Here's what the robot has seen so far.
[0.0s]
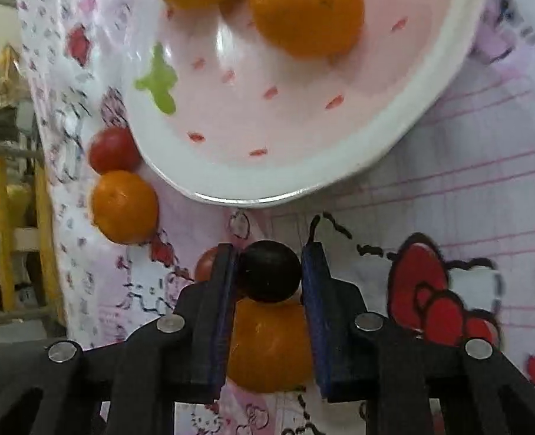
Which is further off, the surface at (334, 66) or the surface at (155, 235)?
The surface at (155, 235) is farther.
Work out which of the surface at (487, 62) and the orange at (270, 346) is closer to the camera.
The surface at (487, 62) sits closer.
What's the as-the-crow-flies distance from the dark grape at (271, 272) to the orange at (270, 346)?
Around 3.0 centimeters.
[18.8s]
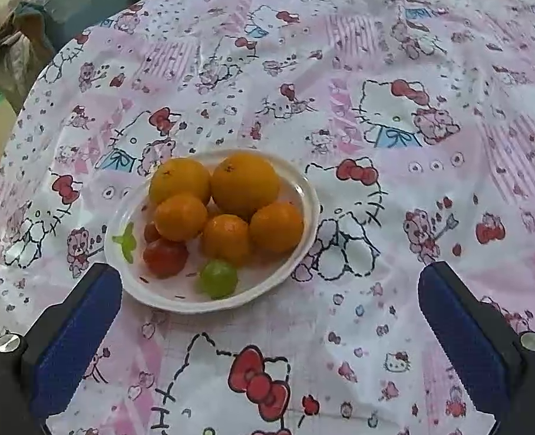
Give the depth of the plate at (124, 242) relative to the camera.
I'd say 32.7 centimeters.
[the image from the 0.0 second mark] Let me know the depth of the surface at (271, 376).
Around 13.1 centimeters.
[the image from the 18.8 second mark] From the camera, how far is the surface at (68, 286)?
Maybe 31.1 centimeters.
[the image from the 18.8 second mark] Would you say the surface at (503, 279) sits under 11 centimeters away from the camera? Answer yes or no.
No
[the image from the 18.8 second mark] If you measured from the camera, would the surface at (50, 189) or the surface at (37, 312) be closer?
Going with the surface at (37, 312).
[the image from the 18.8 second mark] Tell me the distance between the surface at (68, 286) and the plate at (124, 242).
My estimate is 7.4 centimeters.
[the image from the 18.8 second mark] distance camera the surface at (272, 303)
Depth: 27.4 centimeters.
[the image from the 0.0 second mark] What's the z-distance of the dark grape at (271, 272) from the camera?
12.3 centimeters from the camera.
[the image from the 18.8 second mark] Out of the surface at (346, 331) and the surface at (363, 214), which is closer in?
Going with the surface at (346, 331).
